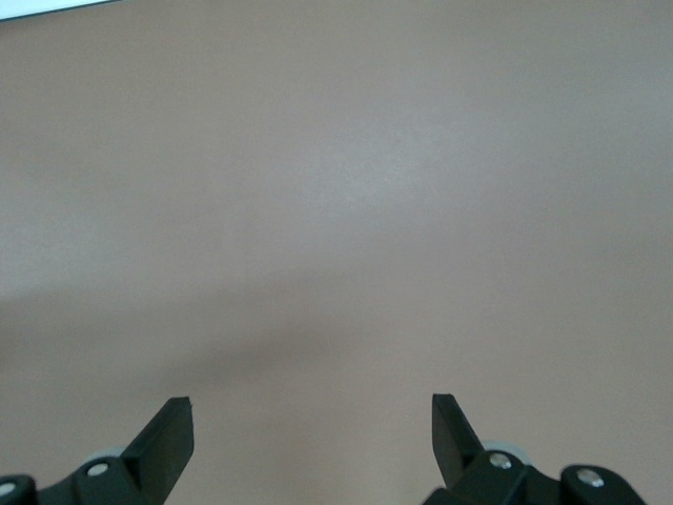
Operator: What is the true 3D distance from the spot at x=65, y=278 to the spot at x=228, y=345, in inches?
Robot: Around 10.4 inches.
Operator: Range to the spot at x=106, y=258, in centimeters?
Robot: It's about 60.5 centimeters away.
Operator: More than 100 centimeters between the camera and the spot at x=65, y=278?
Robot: No
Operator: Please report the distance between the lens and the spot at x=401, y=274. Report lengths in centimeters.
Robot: About 61.7 centimeters.
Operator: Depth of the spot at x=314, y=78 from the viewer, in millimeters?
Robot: I'd say 588 millimeters.
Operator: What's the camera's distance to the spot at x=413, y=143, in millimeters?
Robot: Looks like 600 millimeters.
